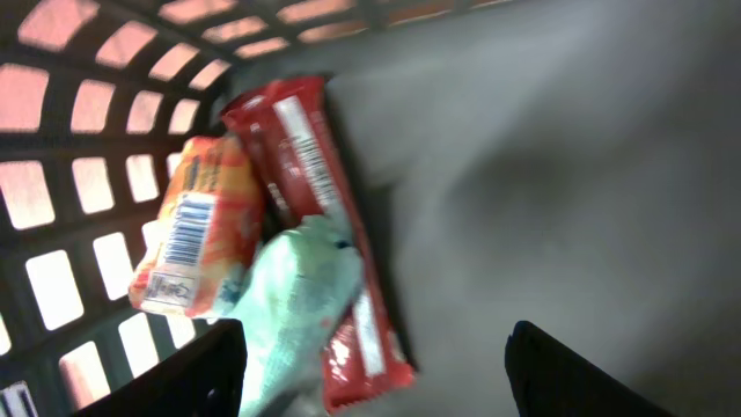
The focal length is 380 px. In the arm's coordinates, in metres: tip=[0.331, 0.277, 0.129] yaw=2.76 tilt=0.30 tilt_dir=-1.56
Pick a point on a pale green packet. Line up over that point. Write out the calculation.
Pale green packet: at (294, 302)
Going straight down, the gripper lands at: (393, 245)
Gap right in the picture ≈ -0.036 m
Gap up in the picture ≈ -0.013 m
Picture right, in the arm's axes = (cos(yaw), sin(yaw)) = (cos(2.76), sin(2.76)) = (-0.928, 0.372)
Picture up, in the arm's axes = (-sin(yaw), cos(yaw)) = (-0.372, -0.928)
Move = gap right × picture right + gap up × picture up = -0.036 × (-0.928, 0.372) + (-0.013) × (-0.372, -0.928) = (0.038, -0.001) m
Target = tip + move = (0.331, 0.277) + (0.038, -0.001) = (0.369, 0.276) m
Distance to move = √(0.038² + (-0.001)²) = 0.038 m
Lined up before the move (within 0.02 m)? 0.038 ≥ 0.02, so no
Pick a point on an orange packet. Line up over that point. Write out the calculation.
Orange packet: at (198, 226)
Going straight down, the gripper lands at: (393, 245)
Gap right in the picture ≈ -0.077 m
Gap up in the picture ≈ 0.015 m
Picture right, in the arm's axes = (cos(yaw), sin(yaw)) = (cos(2.76), sin(2.76)) = (-0.928, 0.372)
Picture up, in the arm's axes = (-sin(yaw), cos(yaw)) = (-0.372, -0.928)
Move = gap right × picture right + gap up × picture up = -0.077 × (-0.928, 0.372) + 0.015 × (-0.372, -0.928) = (0.066, -0.043) m
Target = tip + move = (0.331, 0.277) + (0.066, -0.043) = (0.397, 0.234) m
Distance to move = √(0.066² + (-0.043)²) = 0.079 m
Lined up before the move (within 0.02 m)? 0.079 ≥ 0.02, so no
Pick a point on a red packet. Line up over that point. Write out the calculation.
Red packet: at (313, 209)
Going straight down, the gripper lands at: (393, 245)
Gap right in the picture ≈ -0.038 m
Gap up in the picture ≈ 0.018 m
Picture right, in the arm's axes = (cos(yaw), sin(yaw)) = (cos(2.76), sin(2.76)) = (-0.928, 0.372)
Picture up, in the arm's axes = (-sin(yaw), cos(yaw)) = (-0.372, -0.928)
Move = gap right × picture right + gap up × picture up = -0.038 × (-0.928, 0.372) + 0.018 × (-0.372, -0.928) = (0.029, -0.031) m
Target = tip + move = (0.331, 0.277) + (0.029, -0.031) = (0.360, 0.246) m
Distance to move = √(0.029² + (-0.031)²) = 0.042 m
Lined up before the move (within 0.02 m)? 0.042 ≥ 0.02, so no
